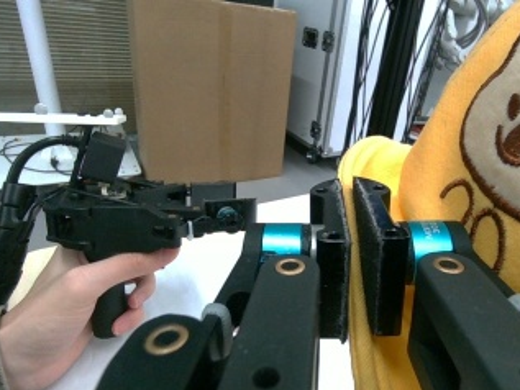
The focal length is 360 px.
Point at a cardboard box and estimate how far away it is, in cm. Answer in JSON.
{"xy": [212, 46], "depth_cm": 154.0}
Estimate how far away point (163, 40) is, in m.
1.423
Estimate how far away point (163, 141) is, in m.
1.595
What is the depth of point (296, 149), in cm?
238.7
